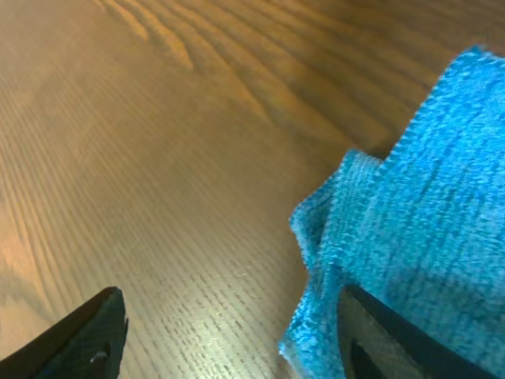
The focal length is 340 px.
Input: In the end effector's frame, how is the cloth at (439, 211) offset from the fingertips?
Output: 0.066 metres right / 0.021 metres up / 0.021 metres forward
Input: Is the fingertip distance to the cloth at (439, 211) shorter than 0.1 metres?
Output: yes
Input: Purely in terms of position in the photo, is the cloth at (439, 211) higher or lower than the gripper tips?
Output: higher
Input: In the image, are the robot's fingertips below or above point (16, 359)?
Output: above
